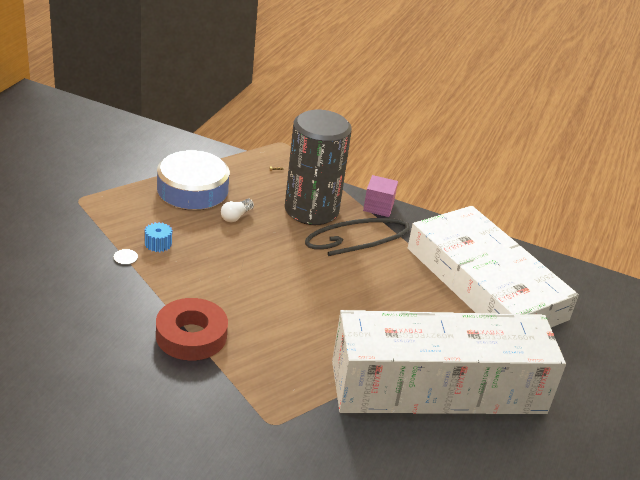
### Depth-wise, how much farther is the can at [192, 180] than the box at [445, 363]?
a) 17.8 inches
b) 5.2 inches
c) 32.8 inches
d) 9.6 inches
d) 9.6 inches

### i need the depth for the surface at [167, 343]
a) 3.7 inches
b) 7.8 inches
c) 34.5 inches
d) 16.4 inches
c) 34.5 inches

### camera to the surface at [187, 170] distance pls
a) 42.5 inches
b) 22.5 inches
a) 42.5 inches

### The coin at [125, 257] closer than 20 inches to the lens?
a) No
b) Yes
a) No

### Which one is deeper in the image, the surface at [358, 393] or the surface at [147, 227]?
a) the surface at [147, 227]
b) the surface at [358, 393]
a) the surface at [147, 227]

### Between the coin at [125, 257] and the can at [192, 180], how far is it?
a) 0.6 inches
b) 1.3 inches
c) 5.1 inches
d) 2.6 inches
c) 5.1 inches

### how far is it the surface at [358, 393] to the box at [445, 363]
a) 3.3 inches
b) 5.0 inches
a) 3.3 inches

### Would the surface at [185, 189] be farther from the viewpoint than the surface at [354, 314]?
a) Yes
b) No
a) Yes

